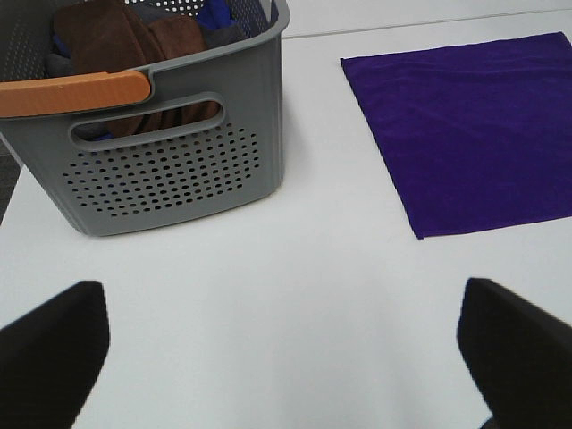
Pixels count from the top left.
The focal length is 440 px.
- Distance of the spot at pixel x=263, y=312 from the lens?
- That's 39.5 centimetres.
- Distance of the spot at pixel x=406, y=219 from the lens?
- That's 45.3 centimetres.
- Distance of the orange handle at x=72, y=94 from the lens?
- That's 30.6 centimetres.
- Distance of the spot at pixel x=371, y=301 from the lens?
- That's 39.6 centimetres.
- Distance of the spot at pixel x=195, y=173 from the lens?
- That's 41.0 centimetres.
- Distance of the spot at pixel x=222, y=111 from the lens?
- That's 36.5 centimetres.
